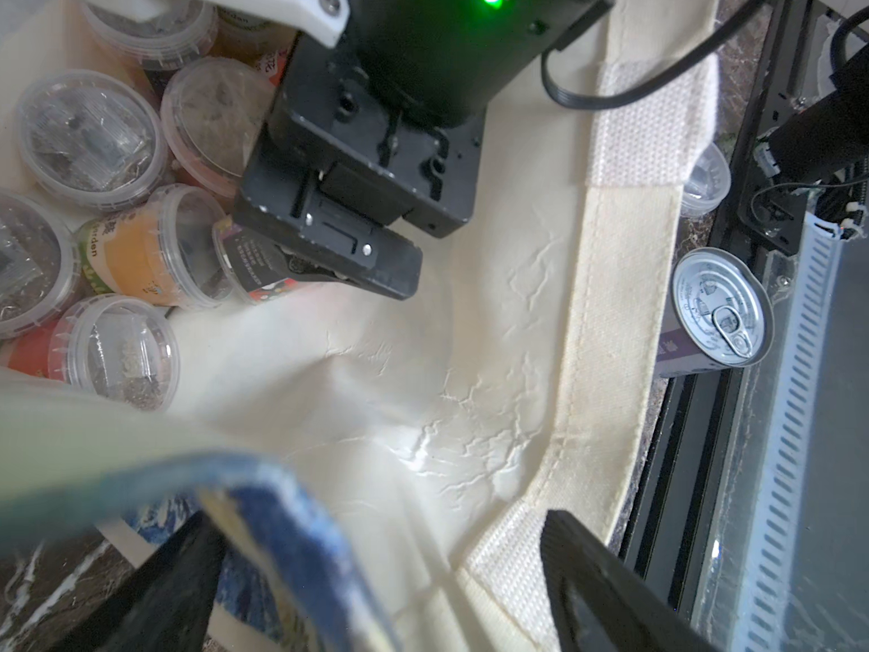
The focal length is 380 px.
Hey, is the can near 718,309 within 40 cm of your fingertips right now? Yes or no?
yes
